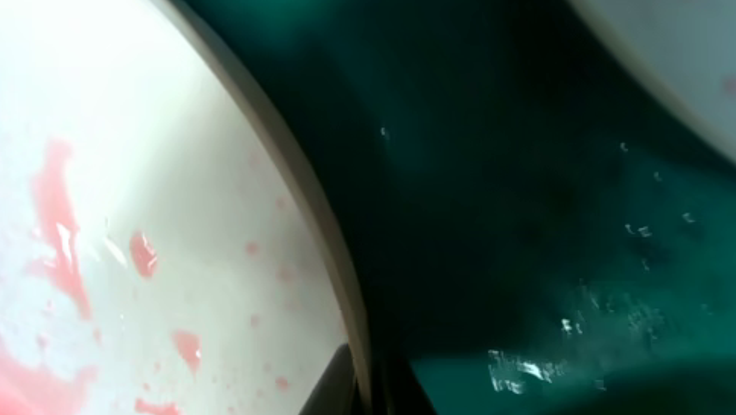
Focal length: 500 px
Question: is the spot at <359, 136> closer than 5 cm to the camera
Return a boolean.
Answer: false

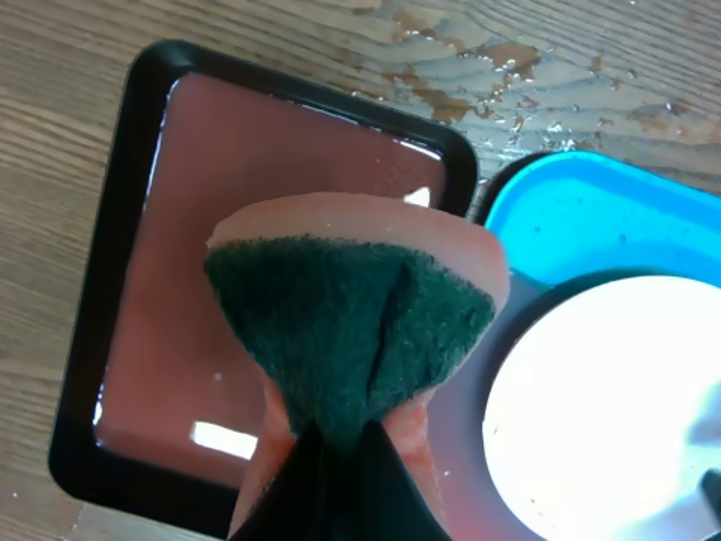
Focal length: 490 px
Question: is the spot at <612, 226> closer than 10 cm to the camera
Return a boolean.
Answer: false

